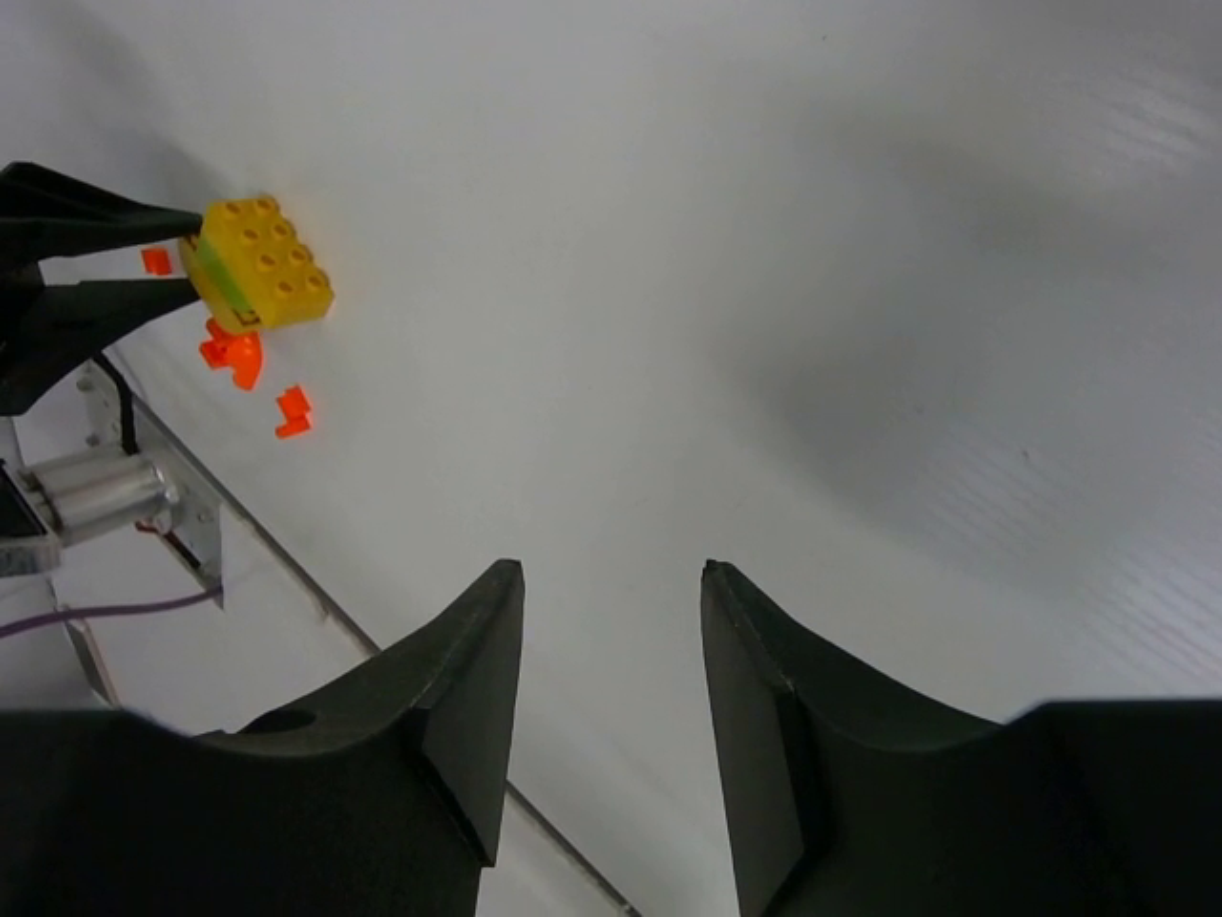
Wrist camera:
In this image, is the studded yellow brick located at (256,276) narrower than 10 centimeters?

yes

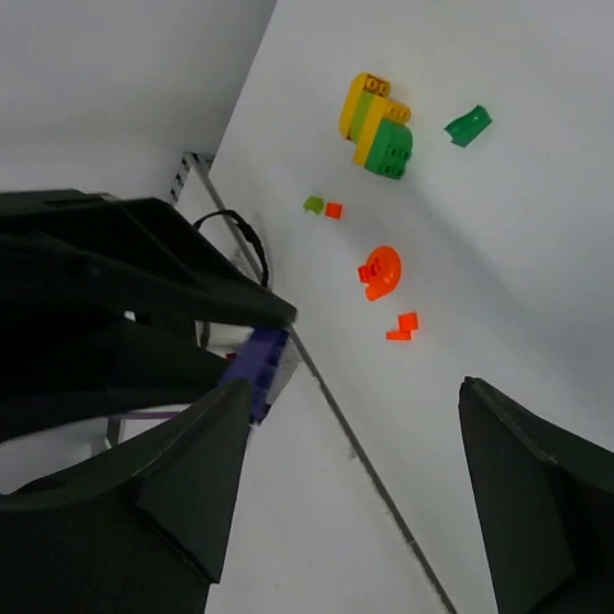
In this image, is the green lego located at (389,152) narrower than 8 centimeters?

yes

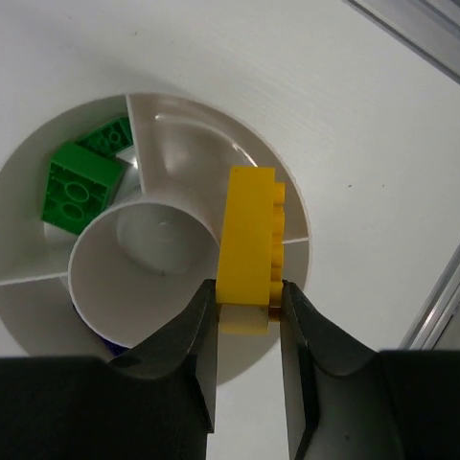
In this image, is the yellow lego located at (248,278) narrower than 5 centimeters?

yes

